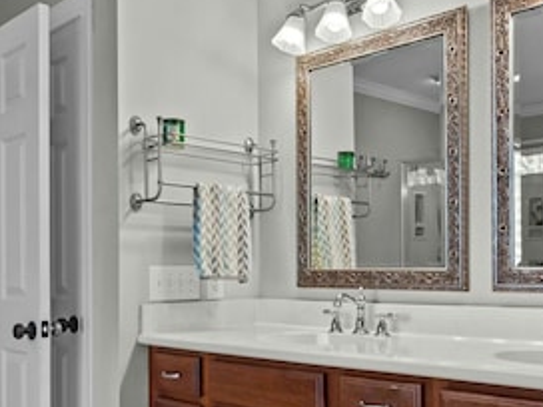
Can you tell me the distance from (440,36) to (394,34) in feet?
0.63

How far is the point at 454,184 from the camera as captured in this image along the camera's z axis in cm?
226

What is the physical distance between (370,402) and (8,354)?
4.73ft

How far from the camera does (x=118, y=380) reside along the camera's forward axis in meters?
2.42

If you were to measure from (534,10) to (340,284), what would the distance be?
1107mm

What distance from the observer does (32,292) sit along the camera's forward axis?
2.42m

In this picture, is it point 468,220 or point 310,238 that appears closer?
point 468,220

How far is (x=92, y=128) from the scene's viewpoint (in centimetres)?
259

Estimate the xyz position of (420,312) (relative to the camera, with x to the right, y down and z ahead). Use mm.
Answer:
(486, 355, 2294)

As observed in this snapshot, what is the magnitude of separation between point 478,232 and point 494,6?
68 cm

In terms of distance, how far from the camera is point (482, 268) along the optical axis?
85.8 inches

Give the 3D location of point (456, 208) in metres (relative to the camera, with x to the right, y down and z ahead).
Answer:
(0.59, 0.02, 2.25)

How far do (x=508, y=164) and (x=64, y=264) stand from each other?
5.38 ft

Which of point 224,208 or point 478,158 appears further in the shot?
point 224,208

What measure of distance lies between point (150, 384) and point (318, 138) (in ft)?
3.54

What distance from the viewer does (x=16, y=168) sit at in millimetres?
2568

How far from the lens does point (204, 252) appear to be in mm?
2533

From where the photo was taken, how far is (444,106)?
7.57 feet

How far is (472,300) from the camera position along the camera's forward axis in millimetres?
2197

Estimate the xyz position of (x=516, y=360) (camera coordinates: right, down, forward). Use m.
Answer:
(0.65, 0.42, 1.85)

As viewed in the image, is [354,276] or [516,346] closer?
[516,346]
